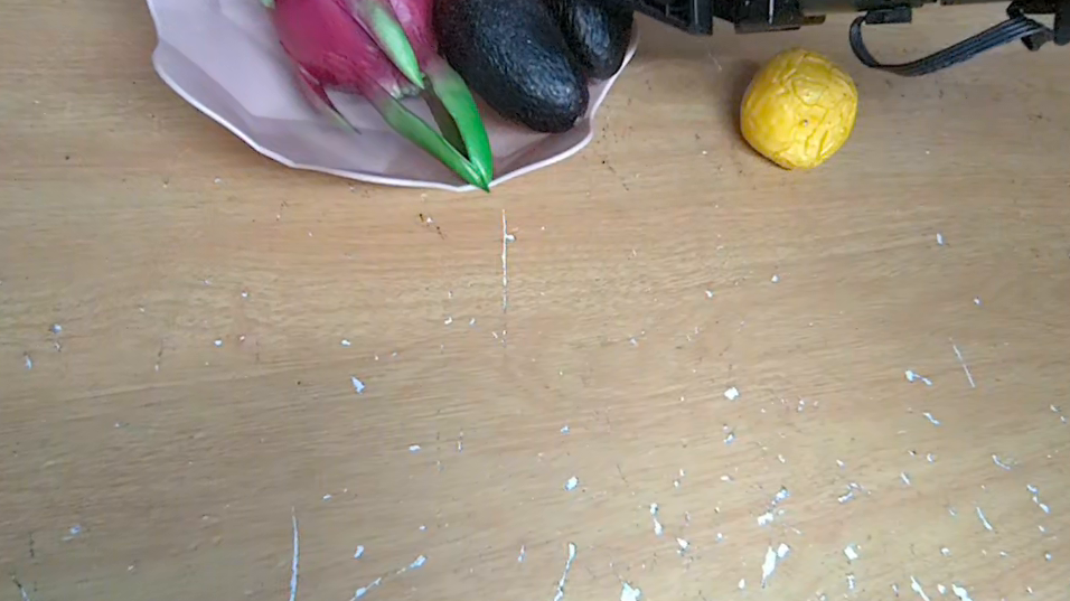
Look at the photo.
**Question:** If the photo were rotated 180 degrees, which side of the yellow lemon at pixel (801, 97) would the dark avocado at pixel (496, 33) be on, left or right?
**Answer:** right

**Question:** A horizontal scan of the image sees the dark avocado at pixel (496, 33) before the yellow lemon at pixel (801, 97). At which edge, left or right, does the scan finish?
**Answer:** right

